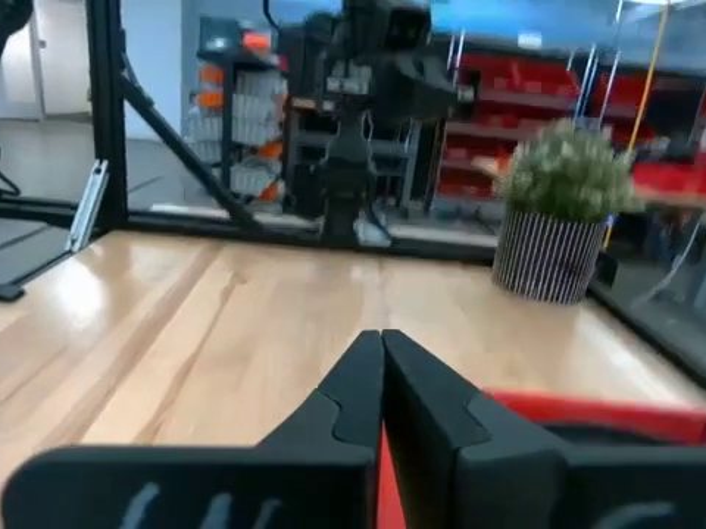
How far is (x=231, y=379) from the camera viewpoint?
1.321 feet

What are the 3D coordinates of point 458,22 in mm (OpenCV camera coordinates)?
(939, -2177, 4299)

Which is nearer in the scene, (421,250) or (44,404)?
(44,404)

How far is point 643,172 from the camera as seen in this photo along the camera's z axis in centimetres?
249.6

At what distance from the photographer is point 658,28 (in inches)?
163.00

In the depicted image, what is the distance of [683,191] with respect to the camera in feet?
8.02

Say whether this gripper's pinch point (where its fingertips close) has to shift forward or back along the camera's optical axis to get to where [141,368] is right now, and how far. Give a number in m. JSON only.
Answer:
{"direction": "forward", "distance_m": 0.292}

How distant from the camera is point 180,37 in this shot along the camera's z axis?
14.496 ft

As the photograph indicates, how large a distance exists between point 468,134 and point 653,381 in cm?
416.6

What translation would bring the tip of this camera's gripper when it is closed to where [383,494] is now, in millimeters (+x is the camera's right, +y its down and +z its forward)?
(13, 129, 195)

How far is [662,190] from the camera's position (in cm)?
247.3

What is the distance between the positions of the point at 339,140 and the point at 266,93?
2423mm

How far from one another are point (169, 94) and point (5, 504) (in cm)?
512.3

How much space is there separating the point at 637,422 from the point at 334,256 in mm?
456

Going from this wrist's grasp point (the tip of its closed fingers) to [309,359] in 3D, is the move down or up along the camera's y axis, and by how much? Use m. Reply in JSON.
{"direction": "down", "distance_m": 0.071}

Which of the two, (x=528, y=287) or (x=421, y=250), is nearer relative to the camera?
(x=528, y=287)

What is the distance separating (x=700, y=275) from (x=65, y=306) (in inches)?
133.21

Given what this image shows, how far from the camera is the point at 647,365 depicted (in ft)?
1.71

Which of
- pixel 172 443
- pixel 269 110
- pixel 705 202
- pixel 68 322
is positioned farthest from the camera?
pixel 269 110

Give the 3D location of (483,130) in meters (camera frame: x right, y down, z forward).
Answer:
(1.171, -1.219, 4.352)

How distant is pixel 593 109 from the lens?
13.621 ft

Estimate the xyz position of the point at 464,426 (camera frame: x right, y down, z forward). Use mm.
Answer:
(14, 21, 63)

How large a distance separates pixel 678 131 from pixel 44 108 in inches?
215.99

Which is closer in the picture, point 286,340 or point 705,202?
point 286,340

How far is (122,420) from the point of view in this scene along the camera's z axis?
0.34 m

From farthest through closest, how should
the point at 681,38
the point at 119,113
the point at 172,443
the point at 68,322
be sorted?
1. the point at 681,38
2. the point at 119,113
3. the point at 68,322
4. the point at 172,443

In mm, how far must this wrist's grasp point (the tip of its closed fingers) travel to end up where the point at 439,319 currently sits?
474
